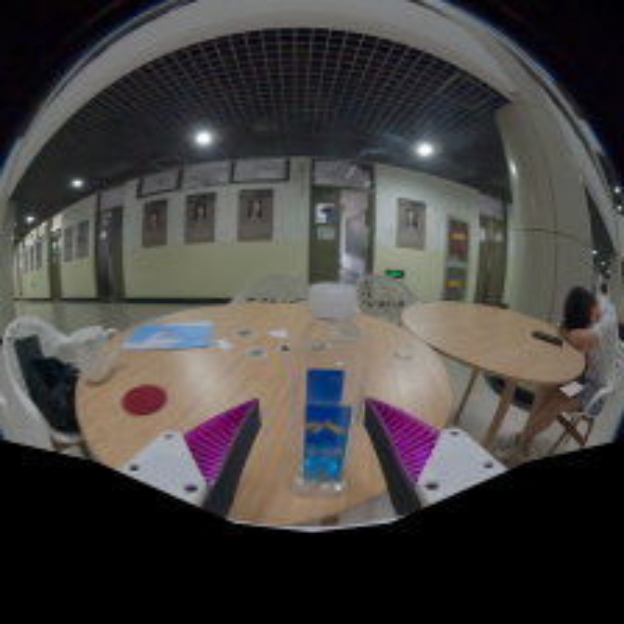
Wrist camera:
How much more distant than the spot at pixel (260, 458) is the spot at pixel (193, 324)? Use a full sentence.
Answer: The difference in camera distance, the spot at pixel (193, 324) minus the spot at pixel (260, 458), is 1.5 feet.
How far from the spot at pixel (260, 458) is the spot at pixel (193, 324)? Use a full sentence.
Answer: Measured point to point, the spot at pixel (193, 324) and the spot at pixel (260, 458) are 1.9 feet apart.
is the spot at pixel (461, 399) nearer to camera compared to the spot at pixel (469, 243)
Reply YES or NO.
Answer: YES.
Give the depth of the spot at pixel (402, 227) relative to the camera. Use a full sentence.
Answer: The distance from the camera to the spot at pixel (402, 227) is 13.0 feet.
